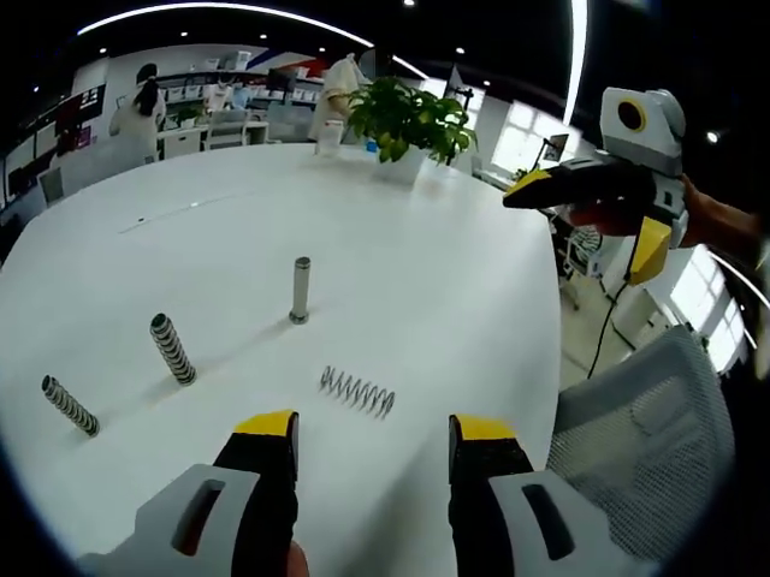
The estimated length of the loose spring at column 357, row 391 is 5 cm.
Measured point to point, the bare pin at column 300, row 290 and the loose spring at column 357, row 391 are 9 cm apart.
